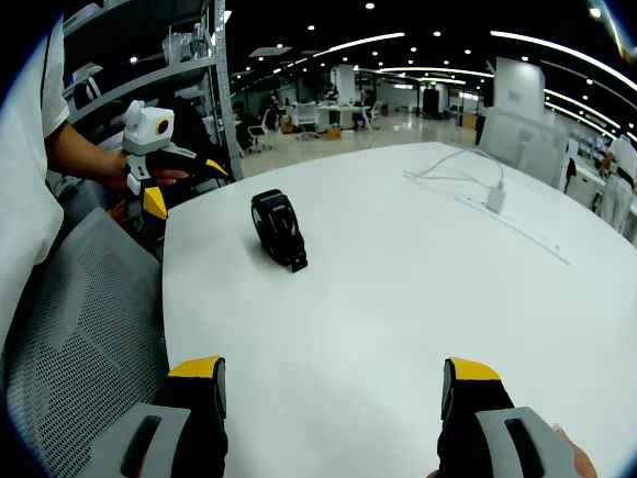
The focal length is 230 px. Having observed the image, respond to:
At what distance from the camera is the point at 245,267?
297mm

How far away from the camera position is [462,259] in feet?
0.857

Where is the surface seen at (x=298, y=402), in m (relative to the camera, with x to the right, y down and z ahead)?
(-0.019, 0.131, 0.154)

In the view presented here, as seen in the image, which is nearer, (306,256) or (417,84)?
(306,256)

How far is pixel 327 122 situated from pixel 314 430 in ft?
15.442

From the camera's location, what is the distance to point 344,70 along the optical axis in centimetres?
446.2

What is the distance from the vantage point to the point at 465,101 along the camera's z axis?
158.47 inches

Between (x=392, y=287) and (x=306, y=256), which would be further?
(x=306, y=256)

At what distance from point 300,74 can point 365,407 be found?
6304mm

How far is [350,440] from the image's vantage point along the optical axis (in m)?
0.124

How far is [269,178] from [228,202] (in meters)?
0.160

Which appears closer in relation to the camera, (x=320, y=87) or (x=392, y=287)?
(x=392, y=287)

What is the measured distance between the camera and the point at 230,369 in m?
0.180

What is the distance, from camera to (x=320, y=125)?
4195 mm

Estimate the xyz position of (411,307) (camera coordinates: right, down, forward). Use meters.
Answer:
(0.095, 0.070, 0.218)

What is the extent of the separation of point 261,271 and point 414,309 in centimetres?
18.6

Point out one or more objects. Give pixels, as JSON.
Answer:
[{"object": "mesh chair", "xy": [80, 351]}]

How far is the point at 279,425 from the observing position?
0.451 feet
